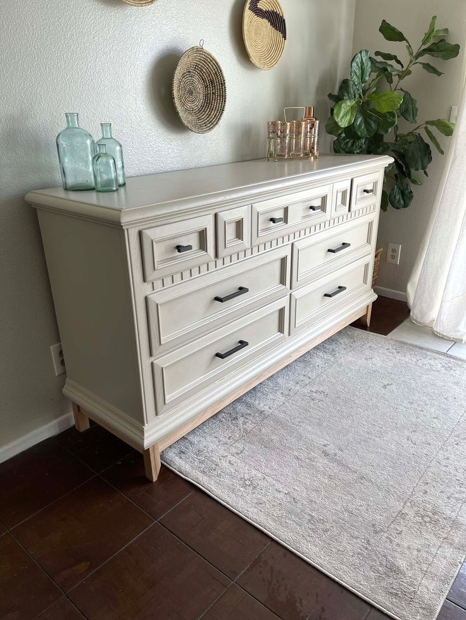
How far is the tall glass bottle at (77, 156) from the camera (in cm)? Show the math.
Endpoints: (73, 112), (74, 190)
True size: about 25.4 cm
Size in the image = sqrt((74 - 73)^2 + (190 - 112)^2) = 78 px
Focal length: about 490 px
Depth = focal length * true size / size in the image = 490 * 25.4 / 78 = 159.6 cm
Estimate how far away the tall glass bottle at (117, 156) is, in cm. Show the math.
Endpoints: (101, 123), (122, 186)
True size: about 22.0 cm
Size in the image = sqrt((122 - 101)^2 + (186 - 123)^2) = 66 px
Depth = focal length * true size / size in the image = 490 * 22.0 / 66 = 163.3 cm
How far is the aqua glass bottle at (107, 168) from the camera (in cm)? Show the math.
Endpoints: (101, 143), (107, 192)
True size: about 15.5 cm
Size in the image = sqrt((107 - 101)^2 + (192 - 143)^2) = 49 px
Depth = focal length * true size / size in the image = 490 * 15.5 / 49 = 155.0 cm
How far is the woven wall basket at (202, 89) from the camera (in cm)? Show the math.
Endpoints: (193, 47), (205, 133)
True size: about 36.6 cm
Size in the image = sqrt((205 - 193)^2 + (133 - 47)^2) = 87 px
Depth = focal length * true size / size in the image = 490 * 36.6 / 87 = 206.1 cm
